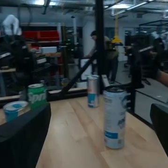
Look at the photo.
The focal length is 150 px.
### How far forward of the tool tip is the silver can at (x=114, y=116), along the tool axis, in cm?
Approximately 22.4 cm.

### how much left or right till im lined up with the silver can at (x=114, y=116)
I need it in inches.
1.8 in right, roughly.

